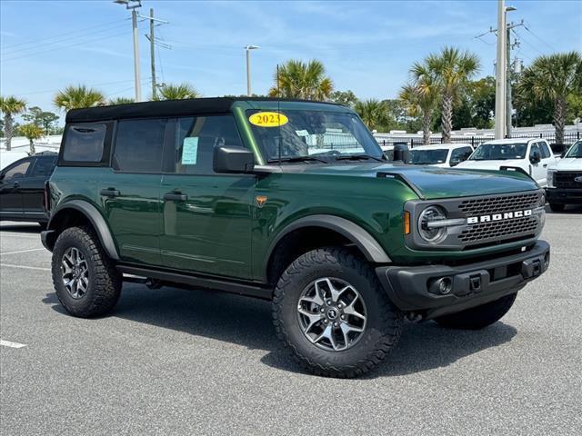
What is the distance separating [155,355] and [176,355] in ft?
0.57

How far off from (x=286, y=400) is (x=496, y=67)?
2110cm

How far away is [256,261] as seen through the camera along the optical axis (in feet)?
17.0

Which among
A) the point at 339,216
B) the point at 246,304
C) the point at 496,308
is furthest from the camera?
the point at 246,304

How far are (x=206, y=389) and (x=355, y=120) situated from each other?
290cm

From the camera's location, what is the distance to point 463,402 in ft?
13.8

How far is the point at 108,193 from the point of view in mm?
6367

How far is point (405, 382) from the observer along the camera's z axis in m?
4.64

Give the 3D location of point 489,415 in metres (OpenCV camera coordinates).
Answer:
(1.13, 1.13, 4.00)

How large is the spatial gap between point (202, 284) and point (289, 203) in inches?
47.6

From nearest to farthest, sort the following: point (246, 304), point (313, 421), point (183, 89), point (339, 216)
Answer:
point (313, 421) → point (339, 216) → point (246, 304) → point (183, 89)

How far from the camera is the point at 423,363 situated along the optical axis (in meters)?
5.05

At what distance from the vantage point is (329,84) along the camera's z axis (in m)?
32.4

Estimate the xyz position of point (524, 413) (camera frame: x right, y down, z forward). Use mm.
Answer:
(1336, 1123, 4012)

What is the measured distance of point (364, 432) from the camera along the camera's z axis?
381 centimetres

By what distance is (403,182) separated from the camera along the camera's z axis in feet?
14.6

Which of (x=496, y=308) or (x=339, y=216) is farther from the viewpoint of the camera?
(x=496, y=308)

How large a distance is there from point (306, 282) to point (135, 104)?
260 cm

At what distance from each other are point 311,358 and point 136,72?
79.6ft

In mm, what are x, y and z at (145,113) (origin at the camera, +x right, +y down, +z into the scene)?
(-1297, -933, 6223)

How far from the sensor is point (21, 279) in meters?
9.29

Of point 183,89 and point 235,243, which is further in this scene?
point 183,89

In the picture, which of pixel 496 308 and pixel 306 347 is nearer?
pixel 306 347
